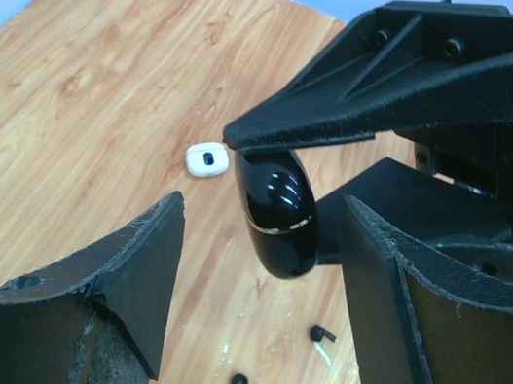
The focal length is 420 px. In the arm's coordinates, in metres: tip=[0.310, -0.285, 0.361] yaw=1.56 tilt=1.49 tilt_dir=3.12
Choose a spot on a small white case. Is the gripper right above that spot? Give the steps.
Small white case: pixel (206, 155)
Where the gripper would land: (260, 203)
Error right in the image ≈ -0.031 m
Error up in the image ≈ 0.235 m
Image right, in the arm's axes = (cos(yaw), sin(yaw)) = (cos(1.56), sin(1.56)) = (0.011, 1.000)
Image up, in the arm's axes = (-sin(yaw), cos(yaw)) = (-1.000, 0.011)
Move = error right × image right + error up × image up = -0.031 × (0.011, 1.000) + 0.235 × (-1.000, 0.011) = (-0.235, -0.028) m
Goal = tip + move = (0.310, -0.285) + (-0.235, -0.028) = (0.075, -0.313) m
Distance to move = √((-0.235)² + (-0.028)²) = 0.237 m
Lined up (within 0.02 m)? 0.237 ≥ 0.02, so no
